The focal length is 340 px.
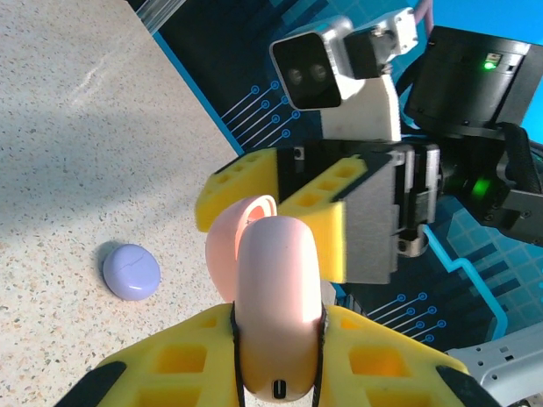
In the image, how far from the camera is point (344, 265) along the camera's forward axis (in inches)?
5.44

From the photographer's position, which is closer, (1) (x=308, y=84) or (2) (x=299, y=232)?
(2) (x=299, y=232)

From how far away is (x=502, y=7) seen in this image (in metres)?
0.538

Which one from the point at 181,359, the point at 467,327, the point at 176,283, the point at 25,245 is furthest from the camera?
the point at 467,327

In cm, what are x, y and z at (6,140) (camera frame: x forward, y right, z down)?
(27.4, -21.4, -5.1)

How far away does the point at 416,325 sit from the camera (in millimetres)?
726

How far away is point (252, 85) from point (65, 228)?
52.1cm

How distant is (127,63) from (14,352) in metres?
0.437

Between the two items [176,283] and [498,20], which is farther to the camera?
[498,20]

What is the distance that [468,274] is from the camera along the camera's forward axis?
67.6cm

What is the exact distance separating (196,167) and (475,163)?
37.1 cm

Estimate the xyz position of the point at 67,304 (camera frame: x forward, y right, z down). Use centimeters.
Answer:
(24.1, -14.4, 7.1)

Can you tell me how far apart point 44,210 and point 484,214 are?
32.7 centimetres

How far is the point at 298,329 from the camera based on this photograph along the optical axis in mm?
72

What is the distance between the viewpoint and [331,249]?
13.3 cm

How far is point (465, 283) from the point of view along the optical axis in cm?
68.1

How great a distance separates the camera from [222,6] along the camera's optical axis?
681 millimetres

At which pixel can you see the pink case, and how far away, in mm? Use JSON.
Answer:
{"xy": [275, 271], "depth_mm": 75}
